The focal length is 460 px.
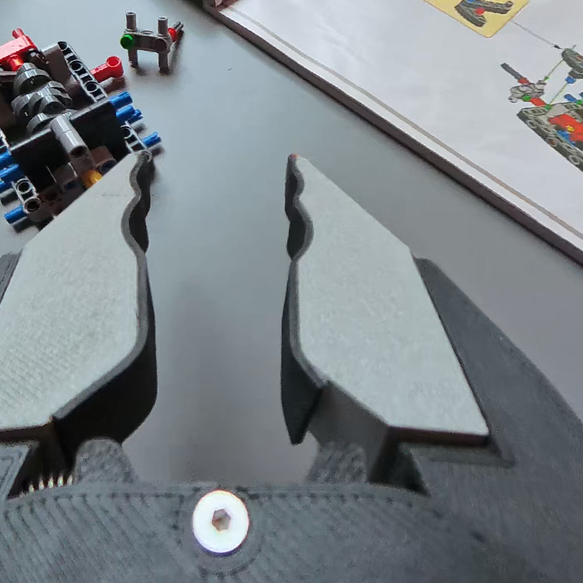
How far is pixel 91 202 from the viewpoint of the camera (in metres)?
0.101

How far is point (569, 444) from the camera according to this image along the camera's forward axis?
0.073 metres

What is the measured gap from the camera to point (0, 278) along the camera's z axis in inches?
3.16

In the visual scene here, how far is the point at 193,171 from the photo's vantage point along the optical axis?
0.628ft

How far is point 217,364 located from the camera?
168 mm

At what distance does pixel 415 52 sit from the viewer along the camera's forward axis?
22.0 cm

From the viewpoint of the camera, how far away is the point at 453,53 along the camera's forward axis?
22.2 cm

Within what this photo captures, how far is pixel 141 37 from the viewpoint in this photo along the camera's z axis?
194 mm

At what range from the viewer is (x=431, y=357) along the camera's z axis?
81mm
